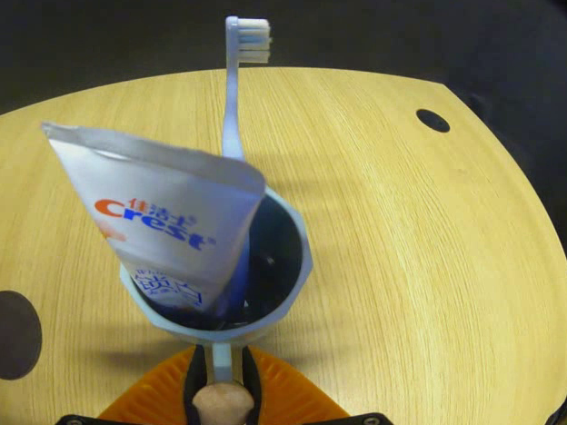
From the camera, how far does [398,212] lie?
26.2cm

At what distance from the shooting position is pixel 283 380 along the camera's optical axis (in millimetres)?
98

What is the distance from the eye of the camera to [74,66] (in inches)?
10.96

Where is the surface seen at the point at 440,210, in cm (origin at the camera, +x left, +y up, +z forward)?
(-16.5, 0.5, 27.1)

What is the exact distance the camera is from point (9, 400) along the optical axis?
103 millimetres

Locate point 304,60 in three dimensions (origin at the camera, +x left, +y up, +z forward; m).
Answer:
(-0.043, 0.248, 0.368)

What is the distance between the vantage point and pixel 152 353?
0.163 meters

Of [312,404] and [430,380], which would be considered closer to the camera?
[312,404]

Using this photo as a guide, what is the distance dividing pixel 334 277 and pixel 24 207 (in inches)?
12.20

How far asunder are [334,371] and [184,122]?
12.24 inches

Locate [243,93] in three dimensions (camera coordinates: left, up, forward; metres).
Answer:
(0.043, 0.168, 0.333)

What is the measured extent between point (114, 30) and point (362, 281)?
0.421m

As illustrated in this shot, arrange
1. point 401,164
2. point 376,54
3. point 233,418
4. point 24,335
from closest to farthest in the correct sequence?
point 233,418
point 24,335
point 401,164
point 376,54

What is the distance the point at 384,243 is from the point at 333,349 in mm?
108

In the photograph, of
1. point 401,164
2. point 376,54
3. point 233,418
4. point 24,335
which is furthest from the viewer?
point 376,54

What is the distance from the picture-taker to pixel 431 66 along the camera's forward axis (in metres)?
0.383

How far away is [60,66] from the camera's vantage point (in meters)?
0.269

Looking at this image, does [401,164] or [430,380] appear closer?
[430,380]

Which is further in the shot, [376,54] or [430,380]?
[376,54]

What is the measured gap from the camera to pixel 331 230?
0.791 ft

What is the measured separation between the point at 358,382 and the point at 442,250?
0.153 metres

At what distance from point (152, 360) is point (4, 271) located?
0.178 m

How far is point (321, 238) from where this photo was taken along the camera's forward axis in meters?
0.236
